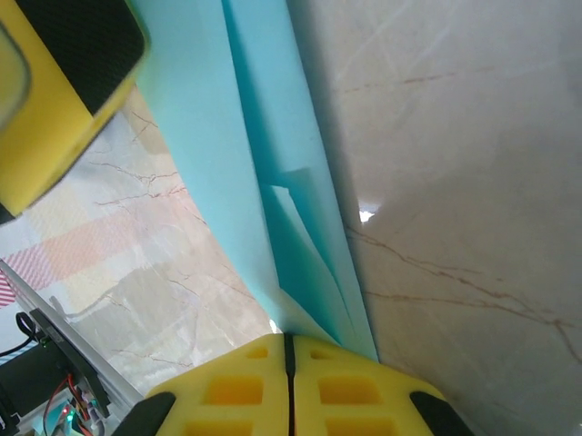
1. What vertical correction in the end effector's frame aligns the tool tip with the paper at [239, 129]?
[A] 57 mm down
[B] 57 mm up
[B]
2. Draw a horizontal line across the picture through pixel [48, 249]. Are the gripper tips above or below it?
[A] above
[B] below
[B]
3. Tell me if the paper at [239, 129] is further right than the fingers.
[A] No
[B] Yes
[A]
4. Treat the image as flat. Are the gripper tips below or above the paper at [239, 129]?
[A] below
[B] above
[A]
